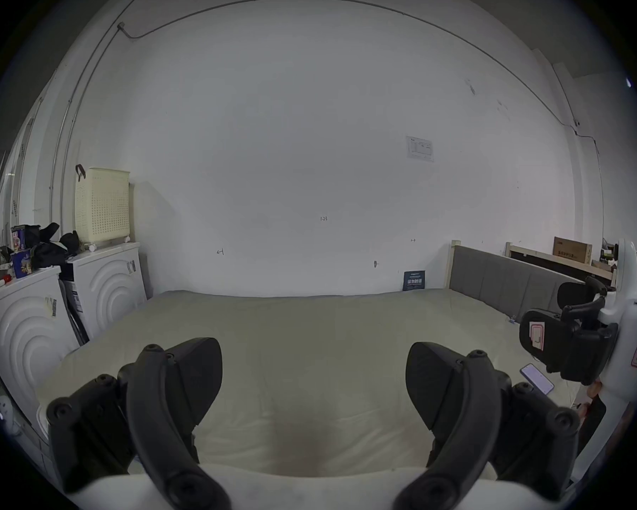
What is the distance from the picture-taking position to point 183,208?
1088 millimetres

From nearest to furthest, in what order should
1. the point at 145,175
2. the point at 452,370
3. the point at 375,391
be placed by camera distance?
1. the point at 452,370
2. the point at 375,391
3. the point at 145,175

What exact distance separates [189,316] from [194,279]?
413 millimetres

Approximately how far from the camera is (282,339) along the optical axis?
2.416ft

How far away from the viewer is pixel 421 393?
7.2 cm

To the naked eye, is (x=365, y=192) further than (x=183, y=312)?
Yes

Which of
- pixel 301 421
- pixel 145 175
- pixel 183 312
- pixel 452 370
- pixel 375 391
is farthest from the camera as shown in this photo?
pixel 145 175

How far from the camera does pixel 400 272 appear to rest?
50.63 inches

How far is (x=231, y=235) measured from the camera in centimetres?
114.9

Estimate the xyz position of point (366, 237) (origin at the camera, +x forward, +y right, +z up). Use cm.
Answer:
(122.5, 30.0, 10.9)

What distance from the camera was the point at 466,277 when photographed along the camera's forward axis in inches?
42.20

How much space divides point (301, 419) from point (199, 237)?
45.58 inches

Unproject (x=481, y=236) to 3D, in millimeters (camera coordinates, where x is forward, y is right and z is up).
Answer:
(1306, 1353, 147)

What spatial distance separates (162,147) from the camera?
987mm

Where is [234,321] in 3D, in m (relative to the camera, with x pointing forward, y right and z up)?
(0.844, -0.384, -0.309)

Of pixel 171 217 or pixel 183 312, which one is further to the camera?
pixel 171 217

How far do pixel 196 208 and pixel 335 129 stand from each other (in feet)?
3.30

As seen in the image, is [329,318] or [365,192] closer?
[329,318]

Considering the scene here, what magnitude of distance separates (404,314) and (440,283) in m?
0.62

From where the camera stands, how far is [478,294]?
0.94 m

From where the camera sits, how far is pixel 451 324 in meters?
0.77

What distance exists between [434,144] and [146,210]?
82.90 inches

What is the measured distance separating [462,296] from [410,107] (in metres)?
1.33
